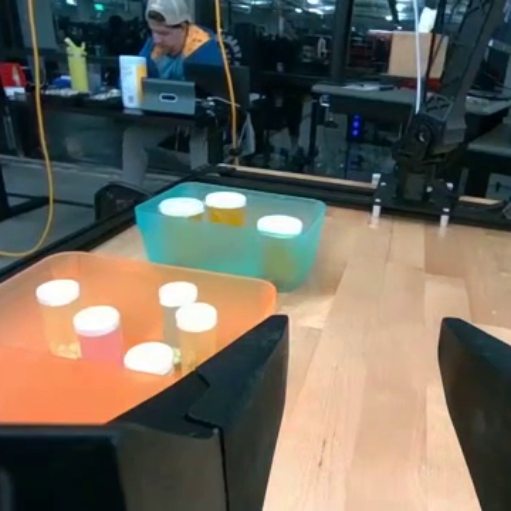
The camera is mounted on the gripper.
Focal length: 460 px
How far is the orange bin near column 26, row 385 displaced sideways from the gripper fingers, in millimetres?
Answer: Left: 184 mm
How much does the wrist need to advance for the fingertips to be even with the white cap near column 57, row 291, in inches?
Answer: 7.7 in
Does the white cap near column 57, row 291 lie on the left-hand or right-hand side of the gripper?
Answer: Left
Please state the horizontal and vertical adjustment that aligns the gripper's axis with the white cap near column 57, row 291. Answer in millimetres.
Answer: Left: 198 mm; down: 75 mm
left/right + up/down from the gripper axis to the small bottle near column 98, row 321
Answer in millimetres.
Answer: Left: 156 mm; down: 82 mm
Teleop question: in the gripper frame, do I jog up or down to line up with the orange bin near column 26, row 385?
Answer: Down
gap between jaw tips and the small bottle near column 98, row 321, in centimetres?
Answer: 24.1 cm
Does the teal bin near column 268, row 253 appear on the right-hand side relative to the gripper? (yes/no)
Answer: No
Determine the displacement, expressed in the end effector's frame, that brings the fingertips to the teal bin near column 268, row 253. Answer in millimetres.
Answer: Left: 67 mm; down: 95 mm; forward: 338 mm
